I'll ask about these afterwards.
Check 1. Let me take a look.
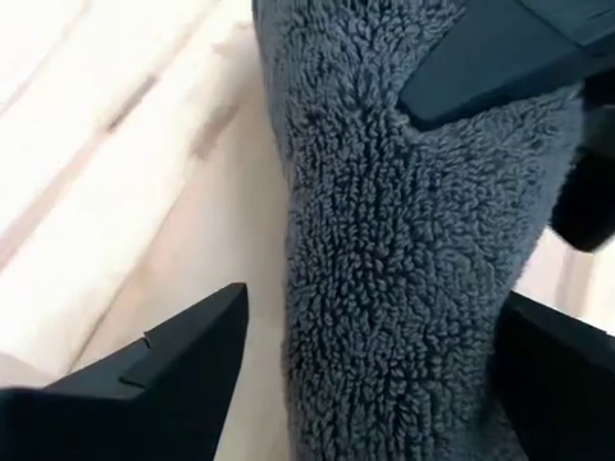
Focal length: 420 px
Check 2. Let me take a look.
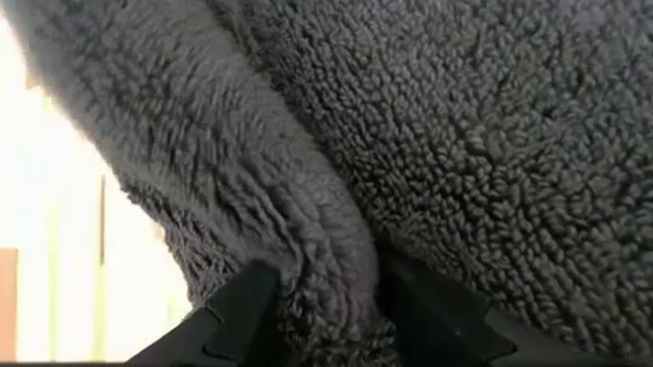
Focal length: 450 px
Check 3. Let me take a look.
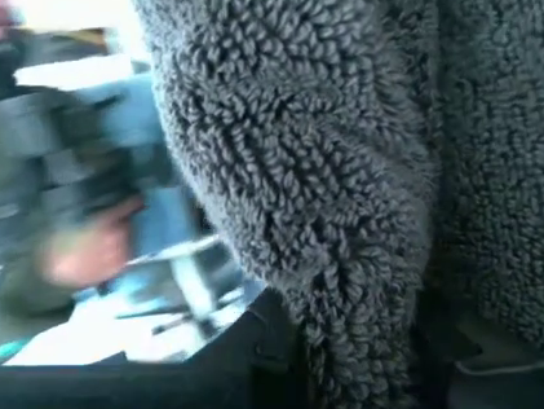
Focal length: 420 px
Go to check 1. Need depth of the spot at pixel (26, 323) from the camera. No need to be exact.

about 17 cm

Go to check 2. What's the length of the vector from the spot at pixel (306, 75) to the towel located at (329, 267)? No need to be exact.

about 5 cm

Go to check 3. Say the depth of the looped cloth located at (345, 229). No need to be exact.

about 8 cm

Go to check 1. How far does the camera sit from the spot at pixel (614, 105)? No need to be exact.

about 10 cm

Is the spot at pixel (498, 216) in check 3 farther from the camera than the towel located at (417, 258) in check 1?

yep

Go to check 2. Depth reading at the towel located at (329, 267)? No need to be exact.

about 9 cm

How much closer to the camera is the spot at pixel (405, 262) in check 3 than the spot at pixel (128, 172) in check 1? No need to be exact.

12 cm

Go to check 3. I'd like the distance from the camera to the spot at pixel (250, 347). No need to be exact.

about 6 cm

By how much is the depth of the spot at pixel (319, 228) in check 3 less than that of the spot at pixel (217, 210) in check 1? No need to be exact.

12 cm

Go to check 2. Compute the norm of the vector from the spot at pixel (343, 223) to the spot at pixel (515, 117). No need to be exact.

about 5 cm

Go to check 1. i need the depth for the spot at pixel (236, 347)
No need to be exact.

about 9 cm

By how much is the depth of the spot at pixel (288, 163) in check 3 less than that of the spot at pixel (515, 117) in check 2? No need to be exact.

2 cm

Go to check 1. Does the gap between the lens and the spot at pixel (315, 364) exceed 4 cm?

yep

